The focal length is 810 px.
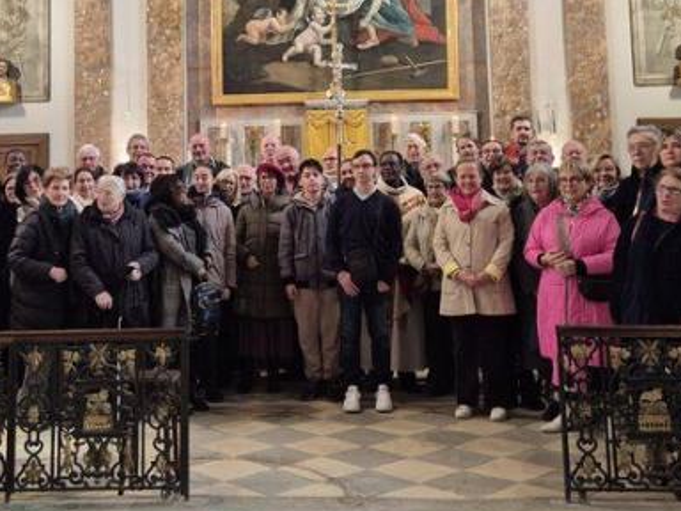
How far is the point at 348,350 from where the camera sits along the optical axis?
5.68m

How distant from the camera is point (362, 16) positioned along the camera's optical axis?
11883 mm

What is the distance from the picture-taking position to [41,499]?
3678 millimetres

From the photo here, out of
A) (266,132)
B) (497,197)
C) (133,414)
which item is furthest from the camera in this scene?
(266,132)

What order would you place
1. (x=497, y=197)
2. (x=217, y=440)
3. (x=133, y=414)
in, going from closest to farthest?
1. (x=133, y=414)
2. (x=217, y=440)
3. (x=497, y=197)

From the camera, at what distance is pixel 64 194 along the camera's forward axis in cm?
493

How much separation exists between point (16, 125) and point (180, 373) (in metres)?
8.94

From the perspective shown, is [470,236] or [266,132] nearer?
[470,236]

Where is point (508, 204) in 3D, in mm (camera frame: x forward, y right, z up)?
(5506, 1098, 335)

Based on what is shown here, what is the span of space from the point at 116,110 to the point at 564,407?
9.29 meters

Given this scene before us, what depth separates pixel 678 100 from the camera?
1165 cm

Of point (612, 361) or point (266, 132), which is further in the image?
point (266, 132)

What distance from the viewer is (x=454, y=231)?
17.7ft

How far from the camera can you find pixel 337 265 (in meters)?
5.60

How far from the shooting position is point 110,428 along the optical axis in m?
3.67

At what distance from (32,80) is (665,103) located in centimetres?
890

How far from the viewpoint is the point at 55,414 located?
11.9 feet

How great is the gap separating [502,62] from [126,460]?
368 inches

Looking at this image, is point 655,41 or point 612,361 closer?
point 612,361

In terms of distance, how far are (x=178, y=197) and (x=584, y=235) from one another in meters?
2.48

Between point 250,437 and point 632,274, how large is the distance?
2309 mm

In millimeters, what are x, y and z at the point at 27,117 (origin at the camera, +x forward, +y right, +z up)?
(11347, -4514, 1985)

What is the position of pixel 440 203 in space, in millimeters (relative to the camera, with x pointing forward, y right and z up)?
(5876, 704, 372)
